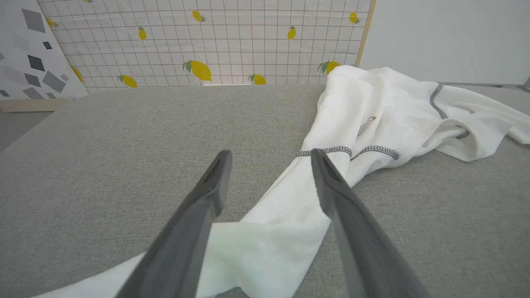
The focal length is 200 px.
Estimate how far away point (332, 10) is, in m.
0.750
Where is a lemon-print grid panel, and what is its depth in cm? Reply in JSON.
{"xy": [198, 41], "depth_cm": 81.7}
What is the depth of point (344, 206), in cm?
7.3
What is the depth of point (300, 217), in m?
0.158
